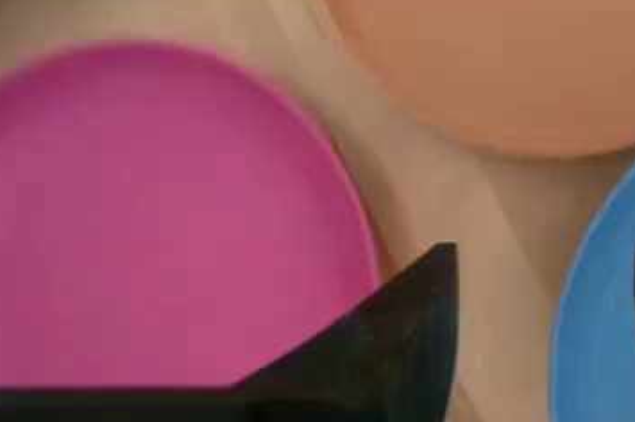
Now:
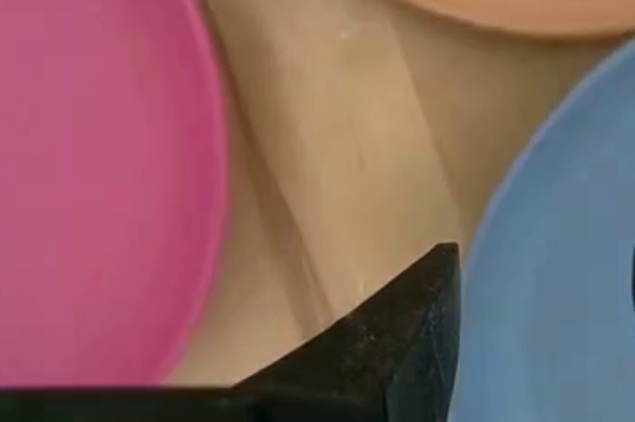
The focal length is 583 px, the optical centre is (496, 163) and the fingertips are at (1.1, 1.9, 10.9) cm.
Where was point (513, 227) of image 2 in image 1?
[590, 302]
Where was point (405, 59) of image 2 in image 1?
[491, 189]
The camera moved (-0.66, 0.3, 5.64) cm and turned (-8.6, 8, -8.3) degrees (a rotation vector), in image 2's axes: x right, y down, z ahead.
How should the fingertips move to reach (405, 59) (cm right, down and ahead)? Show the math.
Match in image 1: (491, 189)
Lens distortion: small
Corrected for the turn = (491, 189) rotated by (8.6, -8, 8.3) degrees = (412, 94)
Disparity in y = 94 - 59 = 35 px
Pixels from centre = 94 - 163 = -69 px
Depth = (focal length · move down - pixels from centre · move ahead) / disparity = (583 · 0.3 - (-69) · 5.64) / 35 = (174.9 - (-389.16)) / 35 = 564.06 / 35 = 16.1 cm
Right of the camera = (x - centre x) · depth / focal length = (405 - 496) · 16.1 / 583 = -2.5 cm
Down from the camera = (y - centre y) · depth / focal length = (59 - 163) · 16.1 / 583 = -2.9 cm
From the fingertips = (right, down, depth) - fingertips = (-2.5, -2.9, 16.1) - (1.1, 1.9, 10.9) = (-3.6, -4.8, 5.2) cm
Between the fingers? no
